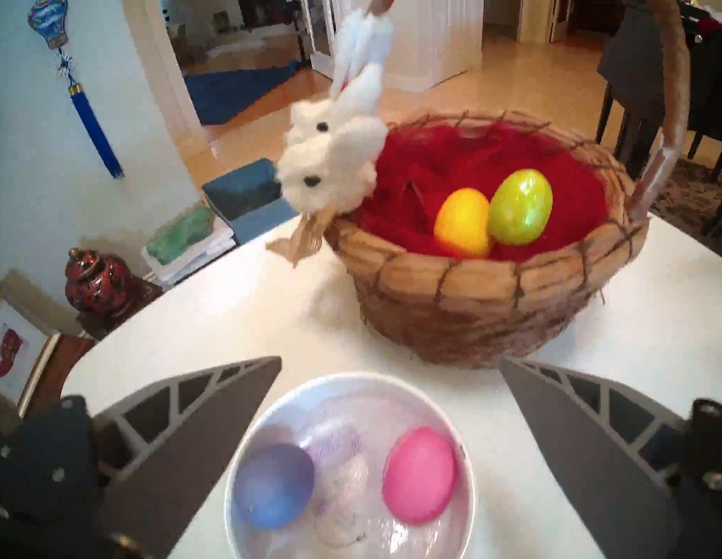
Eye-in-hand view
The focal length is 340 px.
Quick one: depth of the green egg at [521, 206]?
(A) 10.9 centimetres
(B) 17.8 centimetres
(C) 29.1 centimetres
B
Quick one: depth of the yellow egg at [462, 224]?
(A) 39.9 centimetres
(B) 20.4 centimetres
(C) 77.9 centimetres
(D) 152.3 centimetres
B
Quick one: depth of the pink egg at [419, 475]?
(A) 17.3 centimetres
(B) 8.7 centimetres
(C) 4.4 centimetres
A
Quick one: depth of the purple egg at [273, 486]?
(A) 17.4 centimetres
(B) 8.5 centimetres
A
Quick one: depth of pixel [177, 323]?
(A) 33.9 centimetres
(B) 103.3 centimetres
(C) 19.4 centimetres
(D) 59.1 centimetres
A
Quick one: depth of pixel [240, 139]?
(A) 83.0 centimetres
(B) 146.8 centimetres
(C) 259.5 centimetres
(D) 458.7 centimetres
C
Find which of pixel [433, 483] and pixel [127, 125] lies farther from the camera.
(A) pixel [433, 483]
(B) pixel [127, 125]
B
